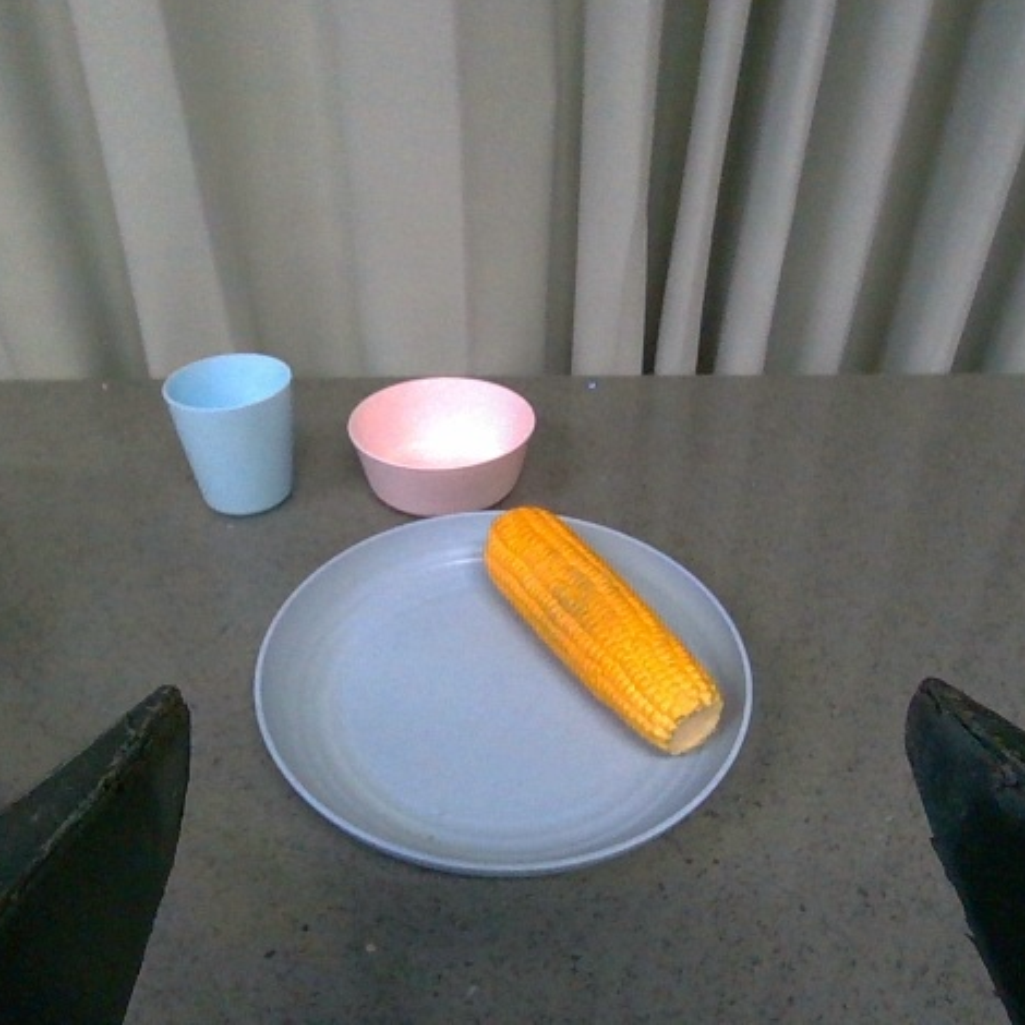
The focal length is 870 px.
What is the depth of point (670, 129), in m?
0.616
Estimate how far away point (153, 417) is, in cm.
67.9
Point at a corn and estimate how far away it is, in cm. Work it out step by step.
Position in the image: (568, 594)
Opposite edges: (566, 661), (636, 596)
Size in the image = √((636 − 566)² + (661 − 596)²) = 96 px
Real size ≈ 4.4 cm
Depth = focal length × real size / size in the image = 870 × 4.4 / 96 = 39.9 cm
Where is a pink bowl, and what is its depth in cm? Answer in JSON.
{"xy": [441, 441], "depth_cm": 61.7}
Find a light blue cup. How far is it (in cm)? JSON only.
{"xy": [214, 424], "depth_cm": 51.0}
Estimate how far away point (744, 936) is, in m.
0.320
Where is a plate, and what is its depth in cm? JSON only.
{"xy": [426, 725], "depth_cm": 40.2}
